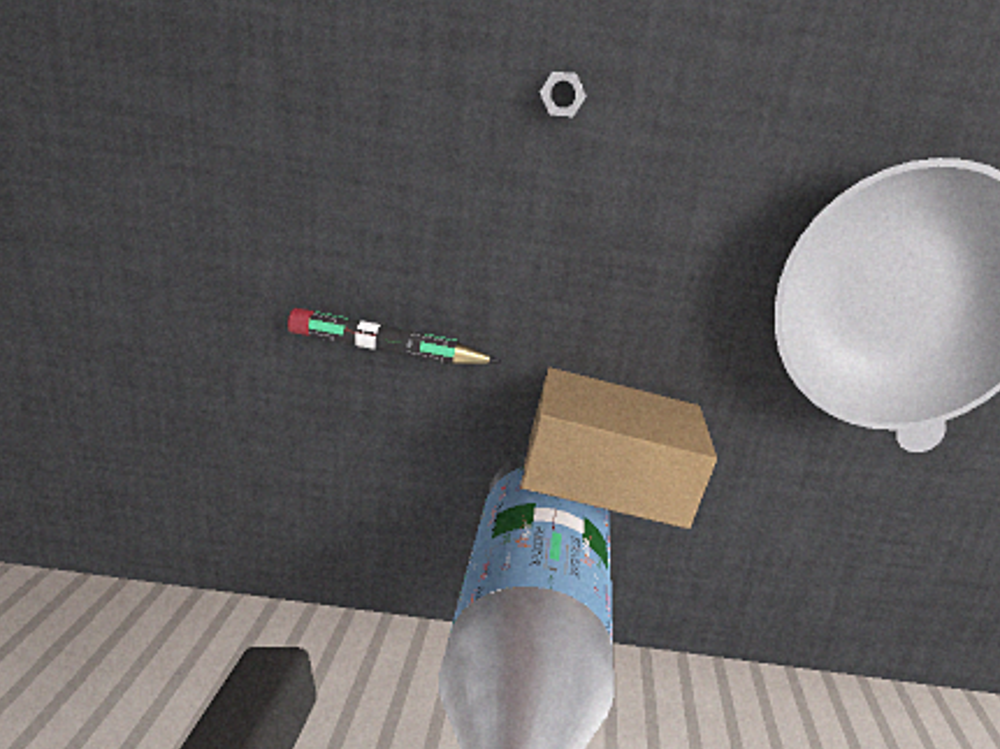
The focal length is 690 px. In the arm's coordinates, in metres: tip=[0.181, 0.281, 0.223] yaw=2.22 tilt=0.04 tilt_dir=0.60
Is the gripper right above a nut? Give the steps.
Nut: at (548, 93)
Going straight down, the gripper lands at: (618, 289)
Offset right in the image ≈ -0.029 m
Offset up in the image ≈ 0.082 m
Image right, in the arm's axes = (cos(yaw), sin(yaw)) = (cos(2.22), sin(2.22)) = (-0.605, 0.797)
Image up, in the arm's axes = (-sin(yaw), cos(yaw)) = (-0.797, -0.605)
Move = offset right × image right + offset up × image up = -0.029 × (-0.605, 0.797) + 0.082 × (-0.797, -0.605) = (-0.048, -0.073) m
New position = tip + move = (0.181, 0.281) + (-0.048, -0.073) = (0.133, 0.208) m
Distance to move = √((-0.048)² + (-0.073)²) = 0.087 m
Lined up (within 0.02 m)? 0.087 ≥ 0.02, so no
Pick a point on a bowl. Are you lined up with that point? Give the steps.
Bowl: at (917, 293)
Going straight down, the gripper lands at: (618, 289)
Offset right in the image ≈ 0.133 m
Offset up in the image ≈ -0.002 m
Image right, in the arm's axes = (cos(yaw), sin(yaw)) = (cos(2.22), sin(2.22)) = (-0.605, 0.797)
Image up, in the arm's axes = (-sin(yaw), cos(yaw)) = (-0.797, -0.605)
Move = offset right × image right + offset up × image up = 0.133 × (-0.605, 0.797) + (-0.002) × (-0.797, -0.605) = (-0.079, 0.107) m
New position = tip + move = (0.181, 0.281) + (-0.079, 0.107) = (0.102, 0.388) m
Distance to move = √((-0.079)² + 0.107²) = 0.133 m
Lined up (within 0.02 m)? 0.133 ≥ 0.02, so no
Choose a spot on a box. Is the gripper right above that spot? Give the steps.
Box: at (618, 448)
Going straight down, the gripper lands at: (618, 289)
Offset right in the image ≈ -0.001 m
Offset up in the image ≈ -0.053 m
Image right, in the arm's axes = (cos(yaw), sin(yaw)) = (cos(2.22), sin(2.22)) = (-0.605, 0.797)
Image up, in the arm's axes = (-sin(yaw), cos(yaw)) = (-0.797, -0.605)
Move = offset right × image right + offset up × image up = -0.001 × (-0.605, 0.797) + (-0.053) × (-0.797, -0.605) = (0.043, 0.031) m
New position = tip + move = (0.181, 0.281) + (0.043, 0.031) = (0.224, 0.312) m
Distance to move = √(0.043² + 0.031²) = 0.053 m
Lined up (within 0.02 m)? 0.053 ≥ 0.02, so no
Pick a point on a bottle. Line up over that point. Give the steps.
Bottle: at (527, 666)
Going straight down, the gripper lands at: (618, 289)
Offset right in the image ≈ -0.033 m
Offset up in the image ≈ -0.089 m
Image right, in the arm's axes = (cos(yaw), sin(yaw)) = (cos(2.22), sin(2.22)) = (-0.605, 0.797)
Image up, in the arm's axes = (-sin(yaw), cos(yaw)) = (-0.797, -0.605)
Move = offset right × image right + offset up × image up = -0.033 × (-0.605, 0.797) + (-0.089) × (-0.797, -0.605) = (0.091, 0.028) m
New position = tip + move = (0.181, 0.281) + (0.091, 0.028) = (0.272, 0.309) m
Distance to move = √(0.091² + 0.028²) = 0.095 m
Lined up already (within 0.02 m)? 0.095 ≥ 0.02, so no
